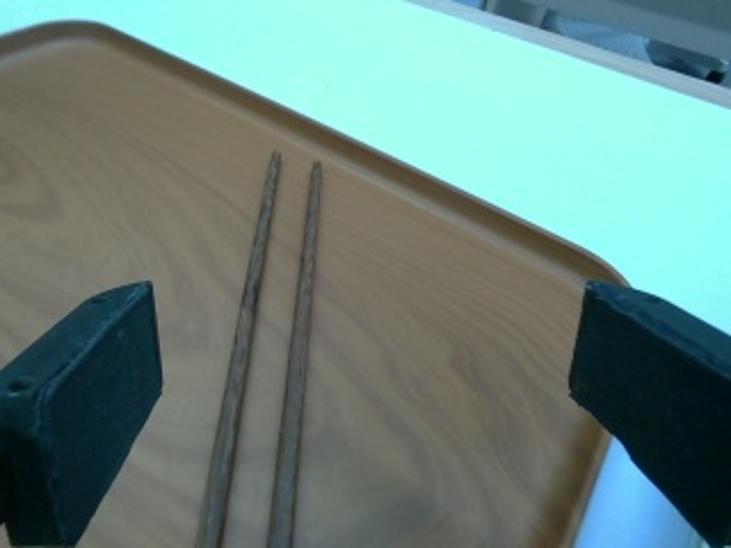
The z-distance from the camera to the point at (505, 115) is 31.2 centimetres.
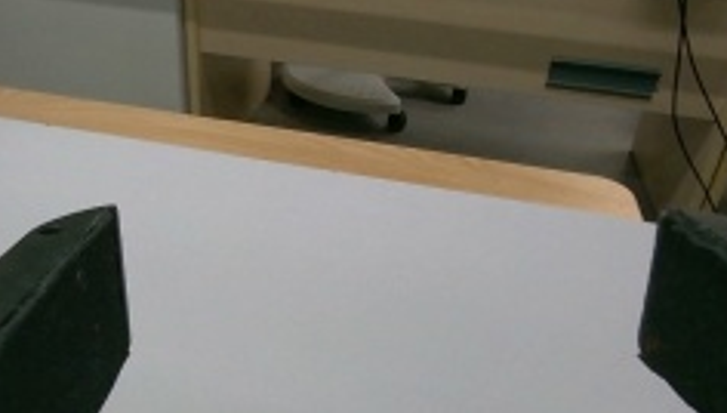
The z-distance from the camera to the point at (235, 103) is 178.4 centimetres.
